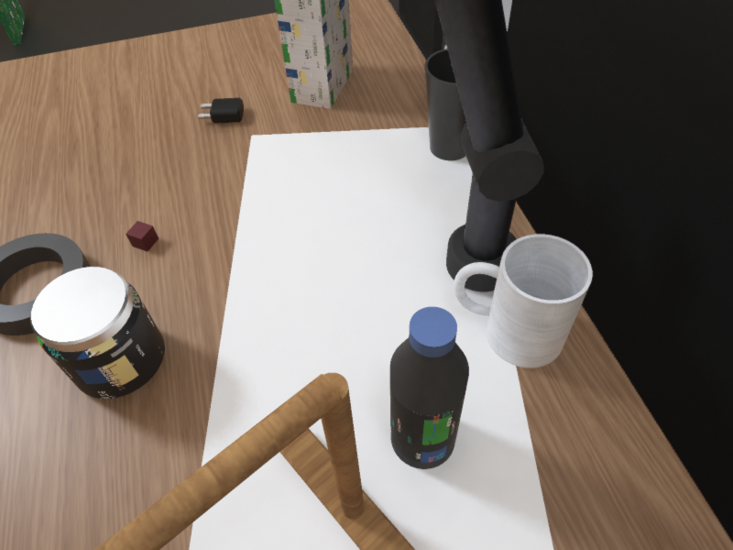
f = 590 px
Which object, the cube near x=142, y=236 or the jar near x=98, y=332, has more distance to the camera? The cube.
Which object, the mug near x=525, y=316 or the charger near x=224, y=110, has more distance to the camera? The charger.
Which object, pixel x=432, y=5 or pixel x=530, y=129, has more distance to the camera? Pixel x=432, y=5.
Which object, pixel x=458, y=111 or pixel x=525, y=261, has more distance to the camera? Pixel x=458, y=111.
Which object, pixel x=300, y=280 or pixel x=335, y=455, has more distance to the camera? Pixel x=300, y=280.
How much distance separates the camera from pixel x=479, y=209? 20.8 in.
